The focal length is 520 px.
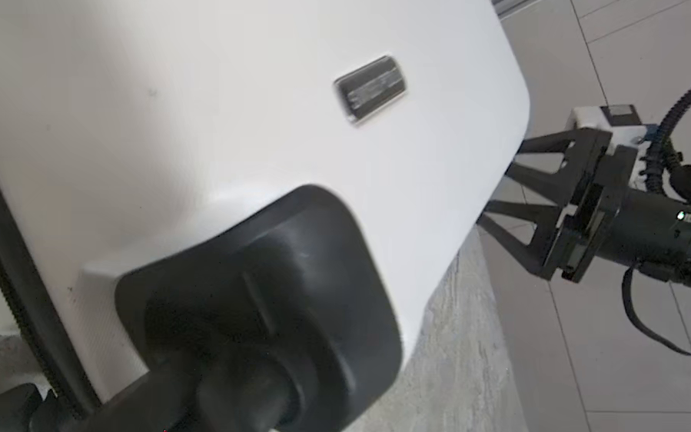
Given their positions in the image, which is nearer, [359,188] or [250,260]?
[250,260]

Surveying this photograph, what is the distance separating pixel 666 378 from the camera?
762 millimetres

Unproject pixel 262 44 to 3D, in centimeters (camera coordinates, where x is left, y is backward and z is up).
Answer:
(2.4, -15.0, 4.7)

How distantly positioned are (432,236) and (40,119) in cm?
14.7

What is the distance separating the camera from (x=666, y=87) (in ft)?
2.592

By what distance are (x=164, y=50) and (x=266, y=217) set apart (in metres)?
0.048

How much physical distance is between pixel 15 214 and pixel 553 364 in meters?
0.777

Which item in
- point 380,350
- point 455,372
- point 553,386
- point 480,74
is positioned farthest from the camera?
point 553,386

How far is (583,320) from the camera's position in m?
0.803

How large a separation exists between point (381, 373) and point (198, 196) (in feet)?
0.245

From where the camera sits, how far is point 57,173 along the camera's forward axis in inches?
5.30

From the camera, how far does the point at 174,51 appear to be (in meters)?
0.122

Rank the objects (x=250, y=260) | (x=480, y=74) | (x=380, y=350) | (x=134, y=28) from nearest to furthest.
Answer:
1. (x=134, y=28)
2. (x=250, y=260)
3. (x=380, y=350)
4. (x=480, y=74)

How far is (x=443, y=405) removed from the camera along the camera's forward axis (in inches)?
24.97

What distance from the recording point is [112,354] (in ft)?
0.529

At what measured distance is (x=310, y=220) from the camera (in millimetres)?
146

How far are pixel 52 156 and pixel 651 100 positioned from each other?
0.806m

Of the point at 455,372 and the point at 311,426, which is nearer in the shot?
the point at 311,426

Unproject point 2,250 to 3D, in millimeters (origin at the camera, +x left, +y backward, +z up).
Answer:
(114, -150, -12)

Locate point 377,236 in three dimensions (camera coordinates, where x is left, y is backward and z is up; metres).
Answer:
(-0.008, -0.176, -0.006)

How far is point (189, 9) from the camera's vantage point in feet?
0.420

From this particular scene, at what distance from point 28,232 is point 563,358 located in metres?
0.772

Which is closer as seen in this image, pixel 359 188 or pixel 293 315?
pixel 293 315
